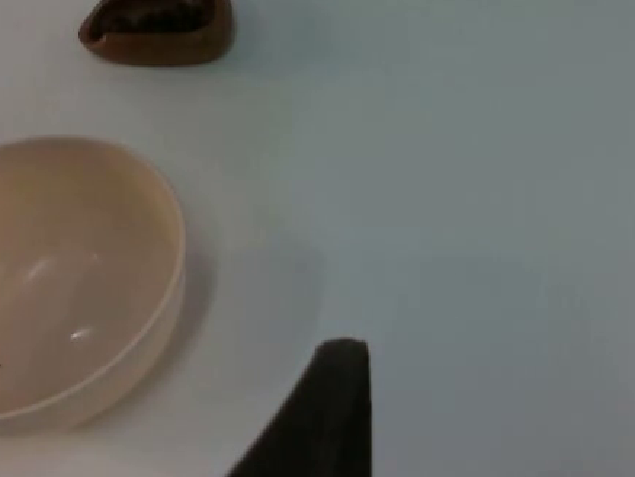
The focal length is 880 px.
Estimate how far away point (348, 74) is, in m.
0.55
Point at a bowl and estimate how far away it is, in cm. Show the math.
Pixel: (64, 231)
Edges: (63, 138), (63, 426)
Apparent size = 426 − 138 = 288 px
Physical size ≈ 13.8 cm
Distance from the camera = focal length × physical size / apparent size = 880 × 13.8 / 288 = 42.2 cm
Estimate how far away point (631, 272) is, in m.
0.45
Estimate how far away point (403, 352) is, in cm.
42.6
